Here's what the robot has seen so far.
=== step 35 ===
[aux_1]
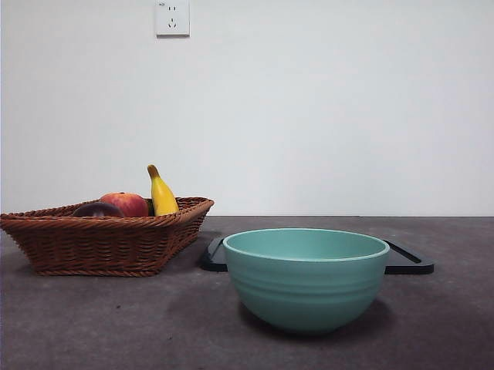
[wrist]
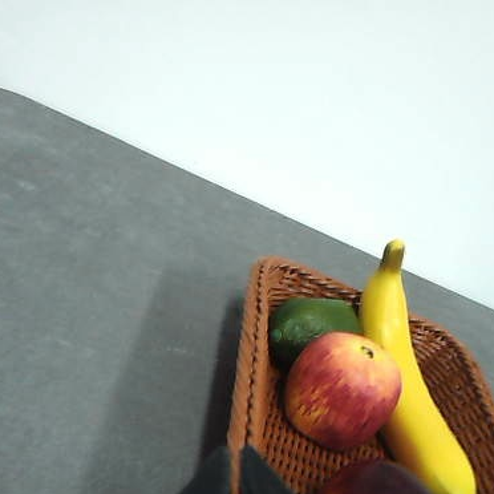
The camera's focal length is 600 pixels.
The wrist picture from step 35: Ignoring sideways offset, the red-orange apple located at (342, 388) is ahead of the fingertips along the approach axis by 22 cm.
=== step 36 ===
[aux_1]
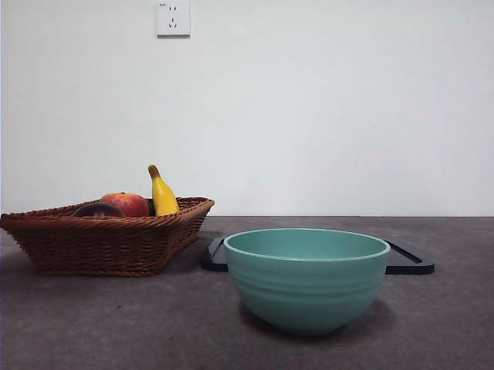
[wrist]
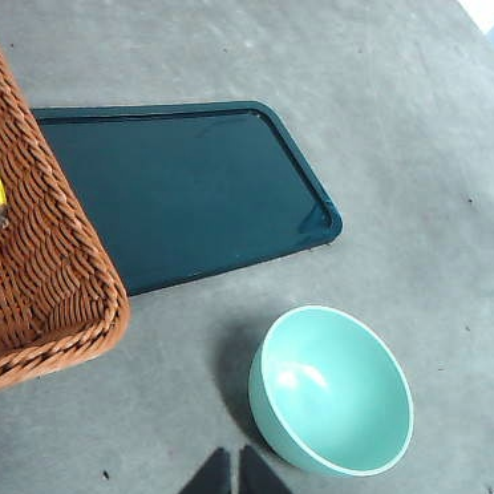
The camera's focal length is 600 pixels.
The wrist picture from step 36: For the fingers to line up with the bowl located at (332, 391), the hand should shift 7 cm to the right.
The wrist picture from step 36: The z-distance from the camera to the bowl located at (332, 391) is 46 cm.
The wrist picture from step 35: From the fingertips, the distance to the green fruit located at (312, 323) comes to 31 cm.
